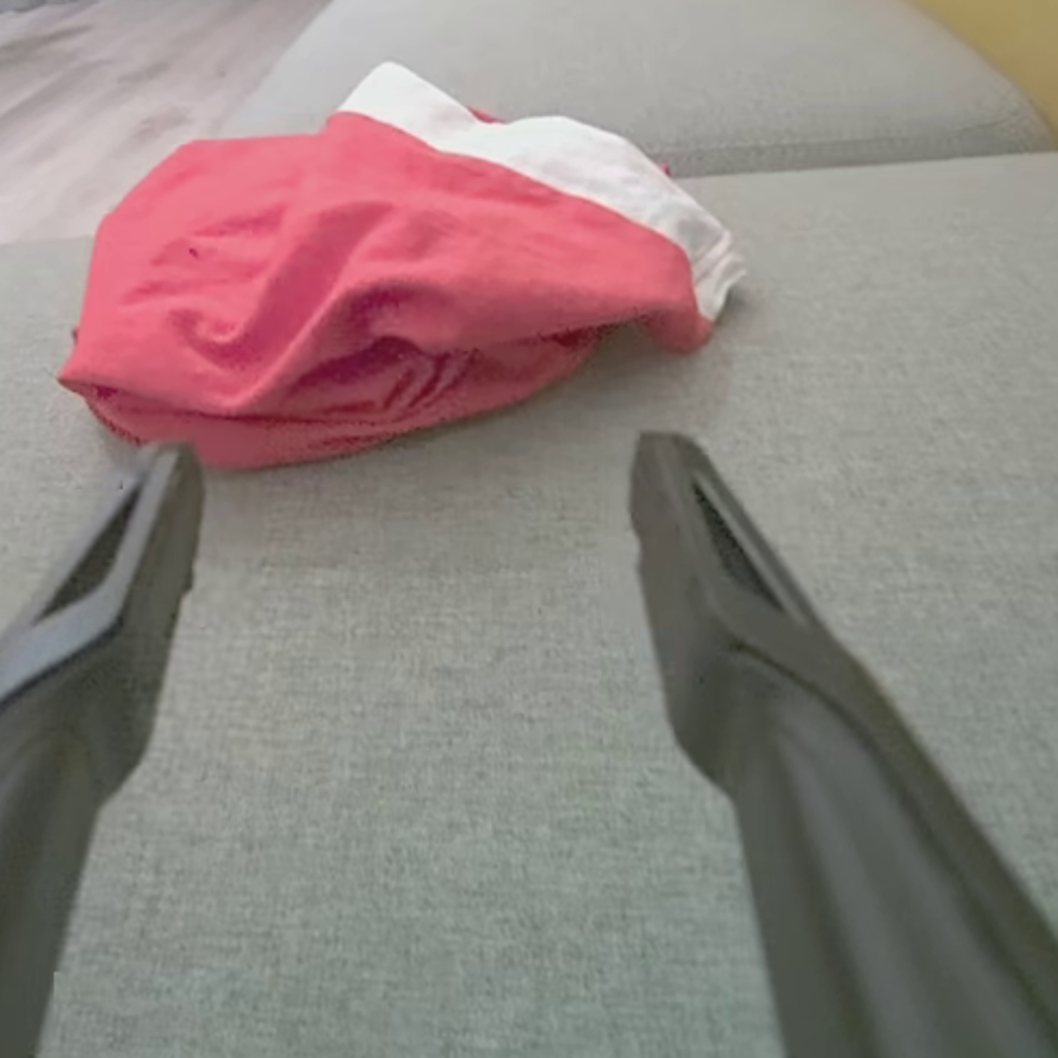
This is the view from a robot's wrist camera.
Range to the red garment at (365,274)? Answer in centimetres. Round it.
25 cm
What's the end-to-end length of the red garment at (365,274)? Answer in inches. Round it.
7 in
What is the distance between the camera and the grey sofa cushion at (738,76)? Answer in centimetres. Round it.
66 cm
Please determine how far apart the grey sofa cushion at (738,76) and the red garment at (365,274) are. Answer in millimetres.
498 mm
